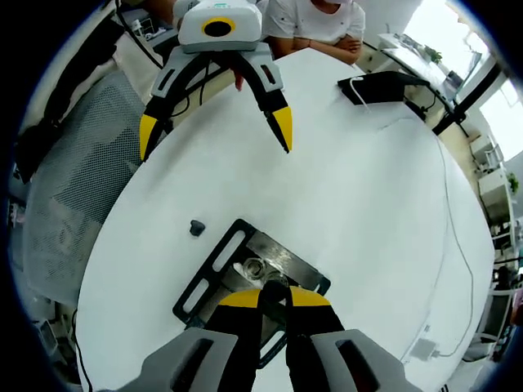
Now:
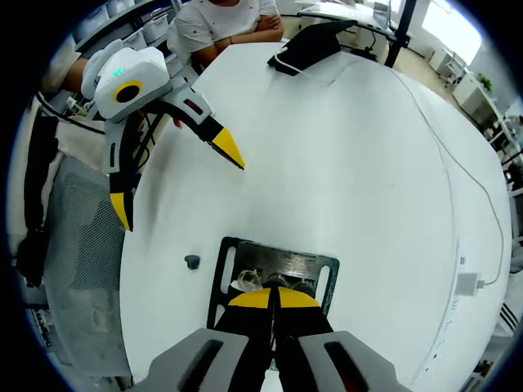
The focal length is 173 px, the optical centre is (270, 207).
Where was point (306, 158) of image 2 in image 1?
[338, 181]
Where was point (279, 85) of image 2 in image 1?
[339, 106]
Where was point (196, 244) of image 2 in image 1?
[206, 212]
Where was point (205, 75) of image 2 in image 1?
[276, 62]
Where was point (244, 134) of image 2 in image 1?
[294, 134]
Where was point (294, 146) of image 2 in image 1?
[333, 166]
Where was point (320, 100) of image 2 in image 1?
[369, 137]
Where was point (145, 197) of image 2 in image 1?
[172, 142]
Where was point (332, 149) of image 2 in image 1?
[362, 185]
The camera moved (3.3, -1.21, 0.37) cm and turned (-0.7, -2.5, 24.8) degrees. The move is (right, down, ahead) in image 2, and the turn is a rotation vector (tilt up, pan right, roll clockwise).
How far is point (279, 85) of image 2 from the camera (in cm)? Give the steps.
In image 1: (339, 106)
Lens distortion: too large to triangulate
Depth ≈ 25.7 cm
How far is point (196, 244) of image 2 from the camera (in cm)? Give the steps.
In image 1: (206, 212)
Lens distortion: too large to triangulate
Depth ≈ 19.9 cm
